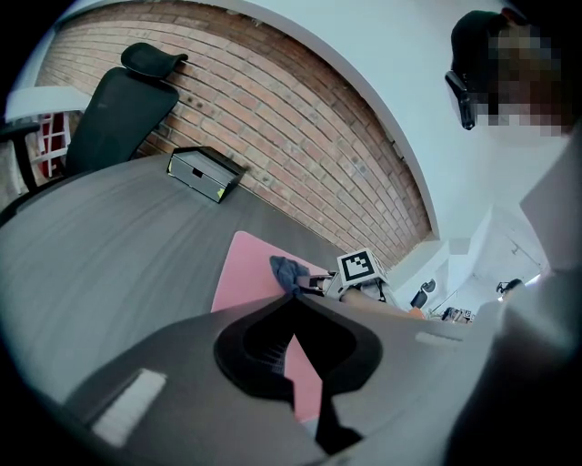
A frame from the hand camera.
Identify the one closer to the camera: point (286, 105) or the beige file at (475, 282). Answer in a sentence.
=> I'd need a view that shows the beige file, and this one doesn't.
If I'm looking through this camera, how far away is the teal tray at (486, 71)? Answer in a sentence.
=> I can't answer that: there isn't a teal tray in the photo.
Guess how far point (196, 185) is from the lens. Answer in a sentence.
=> Measured from the camera, point (196, 185) is 34.8 centimetres away.
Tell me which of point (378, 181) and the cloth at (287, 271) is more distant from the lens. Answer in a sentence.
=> Given point (378, 181) and the cloth at (287, 271), the farther one from the lens is point (378, 181).
